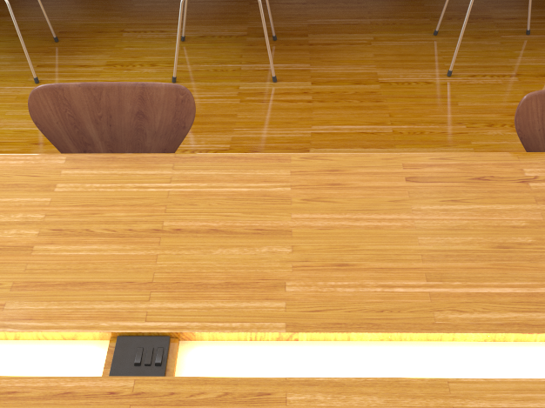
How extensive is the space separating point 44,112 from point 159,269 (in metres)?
0.60

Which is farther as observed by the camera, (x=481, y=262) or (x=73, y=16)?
(x=73, y=16)

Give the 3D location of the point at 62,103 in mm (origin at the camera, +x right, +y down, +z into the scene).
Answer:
(-490, -235, 1788)

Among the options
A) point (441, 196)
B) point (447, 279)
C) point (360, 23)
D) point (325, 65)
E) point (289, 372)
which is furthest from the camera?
point (360, 23)

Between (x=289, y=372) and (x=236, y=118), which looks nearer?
(x=289, y=372)

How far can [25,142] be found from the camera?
2.81 metres

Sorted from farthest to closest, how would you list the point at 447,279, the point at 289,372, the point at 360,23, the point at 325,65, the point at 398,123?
the point at 360,23 > the point at 325,65 > the point at 398,123 > the point at 447,279 > the point at 289,372

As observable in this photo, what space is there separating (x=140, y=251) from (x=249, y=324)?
28cm

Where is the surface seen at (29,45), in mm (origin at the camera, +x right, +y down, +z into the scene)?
(-1076, -701, 3388)

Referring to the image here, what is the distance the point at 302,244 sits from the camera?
4.83 feet

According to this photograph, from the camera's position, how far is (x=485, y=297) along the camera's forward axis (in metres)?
1.36

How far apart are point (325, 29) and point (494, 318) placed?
2377 mm

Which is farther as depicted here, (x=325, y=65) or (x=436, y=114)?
(x=325, y=65)

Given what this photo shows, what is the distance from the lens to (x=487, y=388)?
1.21 m

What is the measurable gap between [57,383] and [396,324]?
56cm

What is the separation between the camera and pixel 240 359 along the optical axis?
1.29 meters

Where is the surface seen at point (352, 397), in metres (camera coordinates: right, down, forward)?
(0.12, 0.30, 1.20)

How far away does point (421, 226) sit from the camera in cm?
151

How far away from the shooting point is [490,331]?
1304 millimetres

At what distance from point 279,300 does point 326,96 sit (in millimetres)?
1783

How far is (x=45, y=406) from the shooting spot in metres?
1.19

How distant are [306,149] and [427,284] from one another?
142 cm

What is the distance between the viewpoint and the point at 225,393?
1208 mm
